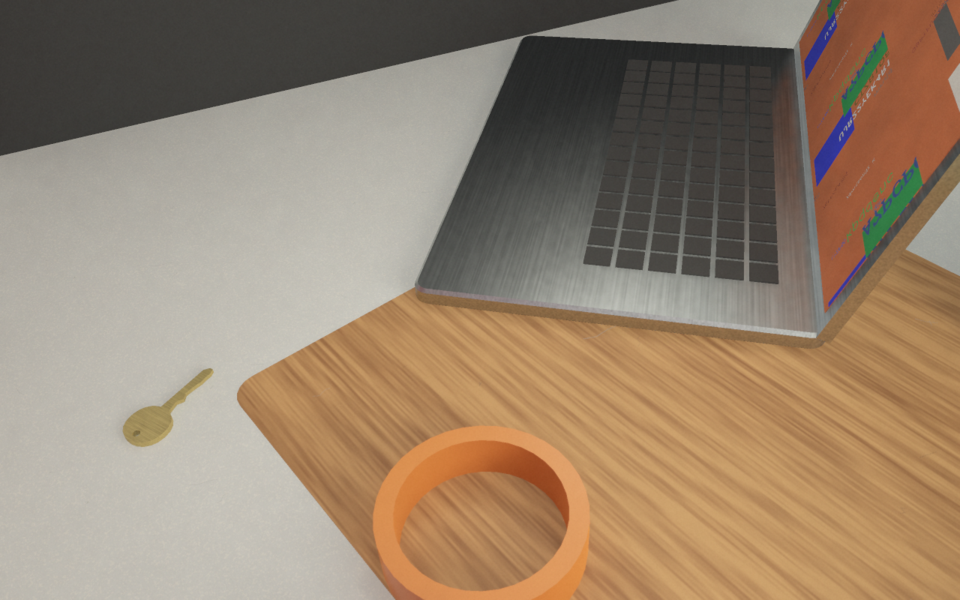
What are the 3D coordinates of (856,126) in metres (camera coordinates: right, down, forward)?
(0.219, -0.101, 0.495)

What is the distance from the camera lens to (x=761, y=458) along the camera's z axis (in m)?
0.41

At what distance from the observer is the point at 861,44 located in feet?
1.75

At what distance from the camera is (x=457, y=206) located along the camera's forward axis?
0.55 m

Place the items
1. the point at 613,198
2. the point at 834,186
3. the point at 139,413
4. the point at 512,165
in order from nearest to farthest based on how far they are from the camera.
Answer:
the point at 139,413 → the point at 834,186 → the point at 613,198 → the point at 512,165

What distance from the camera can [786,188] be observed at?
54.9 cm

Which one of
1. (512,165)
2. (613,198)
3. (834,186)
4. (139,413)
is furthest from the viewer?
(512,165)

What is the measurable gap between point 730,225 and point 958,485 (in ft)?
0.65

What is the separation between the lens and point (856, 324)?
471 millimetres

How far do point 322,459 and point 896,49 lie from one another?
1.255ft

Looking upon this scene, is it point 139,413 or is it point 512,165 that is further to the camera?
point 512,165

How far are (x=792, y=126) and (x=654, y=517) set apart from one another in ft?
1.12

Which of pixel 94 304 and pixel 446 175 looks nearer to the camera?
pixel 94 304

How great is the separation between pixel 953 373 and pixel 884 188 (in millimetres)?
104

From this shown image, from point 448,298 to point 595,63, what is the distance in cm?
29.8

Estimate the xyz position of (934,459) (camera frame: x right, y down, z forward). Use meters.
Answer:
(0.215, 0.075, 0.402)

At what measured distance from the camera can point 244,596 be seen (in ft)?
1.21

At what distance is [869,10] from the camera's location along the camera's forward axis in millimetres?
540

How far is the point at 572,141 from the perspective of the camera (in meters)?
0.61

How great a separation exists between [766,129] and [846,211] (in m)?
0.15

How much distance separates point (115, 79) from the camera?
2.151ft

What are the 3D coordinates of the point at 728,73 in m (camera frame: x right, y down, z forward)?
(0.194, -0.177, 0.665)
